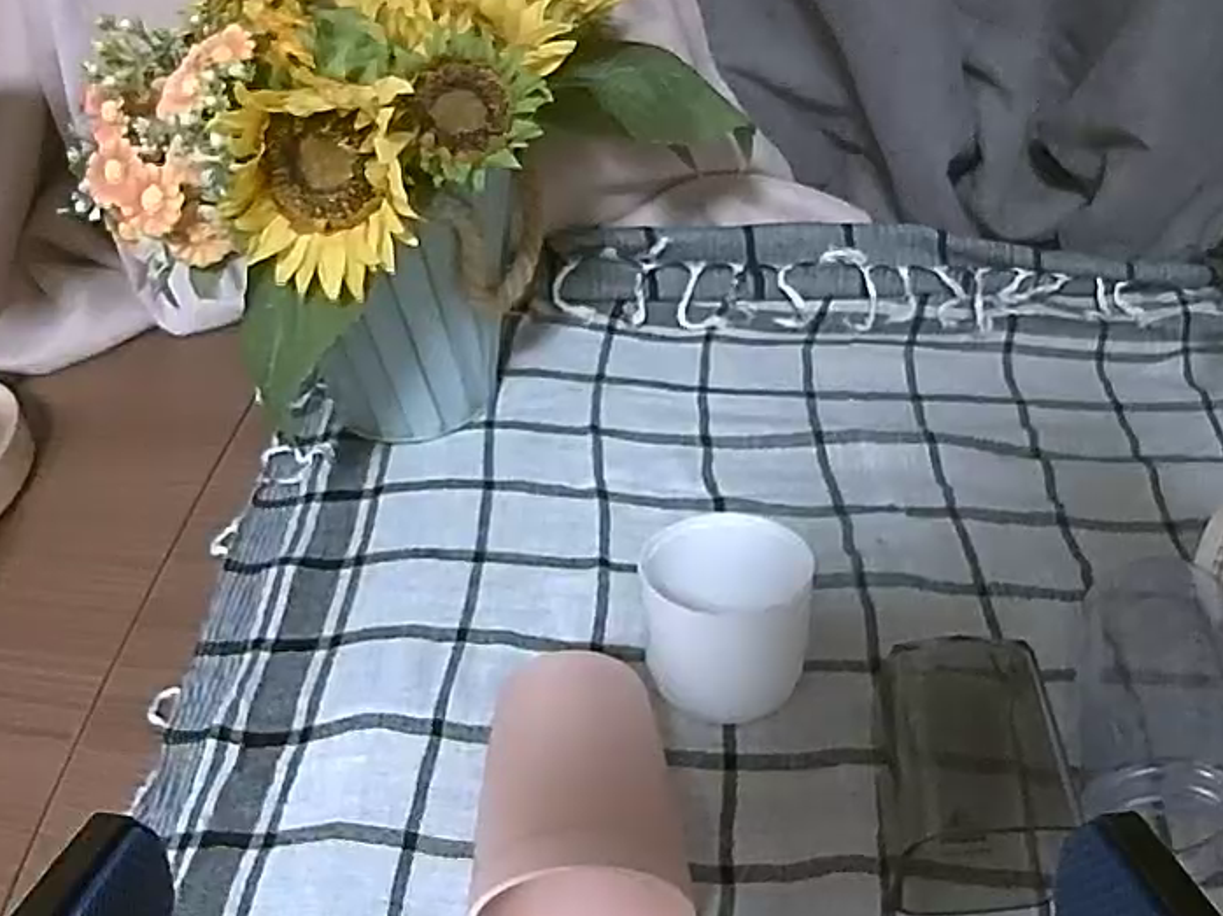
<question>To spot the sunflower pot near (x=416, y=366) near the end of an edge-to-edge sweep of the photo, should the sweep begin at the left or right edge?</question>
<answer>Right.</answer>
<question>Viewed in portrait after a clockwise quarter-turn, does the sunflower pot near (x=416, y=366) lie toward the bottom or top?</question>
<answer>Top.</answer>
